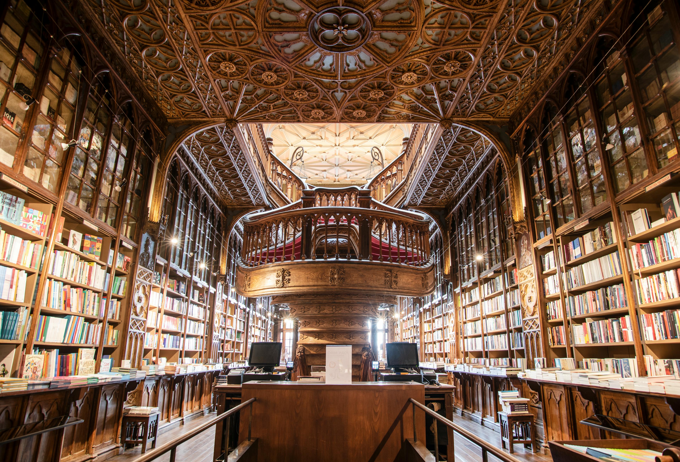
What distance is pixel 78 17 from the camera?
13.2 feet

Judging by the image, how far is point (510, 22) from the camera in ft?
14.4

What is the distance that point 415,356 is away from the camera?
570 cm

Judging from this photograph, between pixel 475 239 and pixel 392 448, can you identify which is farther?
pixel 475 239

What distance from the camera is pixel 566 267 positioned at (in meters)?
4.76

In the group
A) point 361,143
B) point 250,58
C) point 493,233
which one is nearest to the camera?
point 250,58

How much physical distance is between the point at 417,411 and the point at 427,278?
271 centimetres

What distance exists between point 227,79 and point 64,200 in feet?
8.71

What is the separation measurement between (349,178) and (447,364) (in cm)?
1262

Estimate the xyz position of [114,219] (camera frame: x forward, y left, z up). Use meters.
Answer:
(4.97, 2.94, 0.15)

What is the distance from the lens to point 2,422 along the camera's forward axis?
3.10m

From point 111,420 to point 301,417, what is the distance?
121 inches

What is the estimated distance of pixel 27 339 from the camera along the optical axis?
341 centimetres

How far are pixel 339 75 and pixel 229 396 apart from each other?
4.42m

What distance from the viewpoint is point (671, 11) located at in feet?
10.3

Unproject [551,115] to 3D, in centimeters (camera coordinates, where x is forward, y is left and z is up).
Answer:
(523, -292, 160)

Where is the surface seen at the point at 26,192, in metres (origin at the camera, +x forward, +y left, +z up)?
(3.33, 2.74, 0.34)

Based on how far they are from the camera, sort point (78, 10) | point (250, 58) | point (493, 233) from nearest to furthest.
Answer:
point (78, 10)
point (250, 58)
point (493, 233)

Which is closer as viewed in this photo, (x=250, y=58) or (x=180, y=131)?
(x=250, y=58)

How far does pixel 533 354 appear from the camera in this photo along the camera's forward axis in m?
5.38

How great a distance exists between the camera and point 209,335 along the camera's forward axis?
28.4 ft

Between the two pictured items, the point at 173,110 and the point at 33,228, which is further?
the point at 173,110

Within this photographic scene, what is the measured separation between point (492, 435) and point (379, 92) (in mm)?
5593
